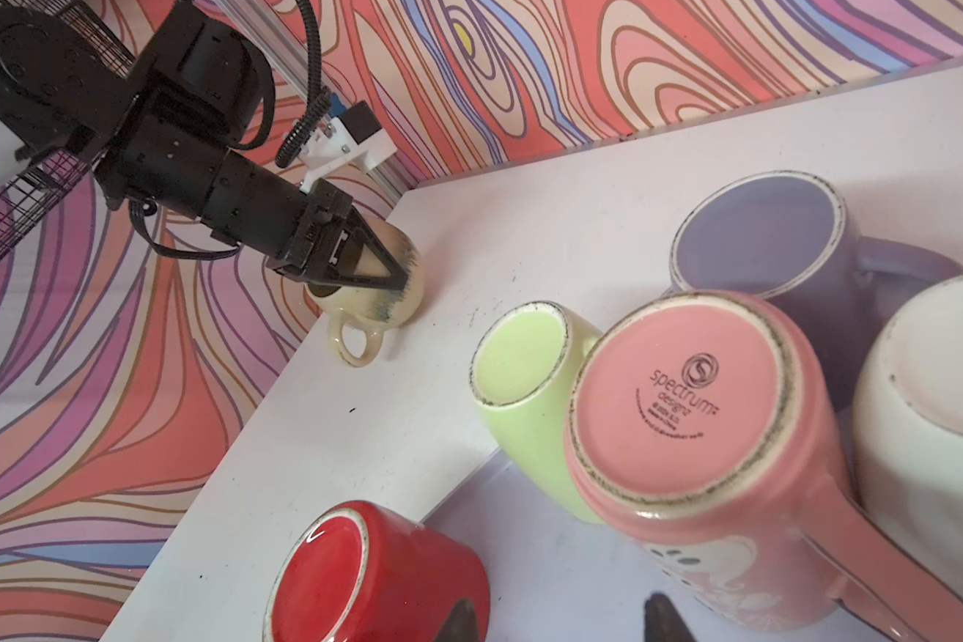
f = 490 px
A lid slides in horizontally and hides the handle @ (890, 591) only after hiding the cream mug @ (371, 311). From which side of the image does it enter: left or right? left
Rotate this picture by 180°. Which side is the cream mug @ (371, 311) on relative to the handle, left or right? right
Would pushing the red mug @ (377, 576) toward the gripper mean moving it leftward in the camera's view? no
Cutting a taut straight cable from the camera to each object, which object, the cream mug @ (371, 311) or the handle, gets the longer cable? the cream mug
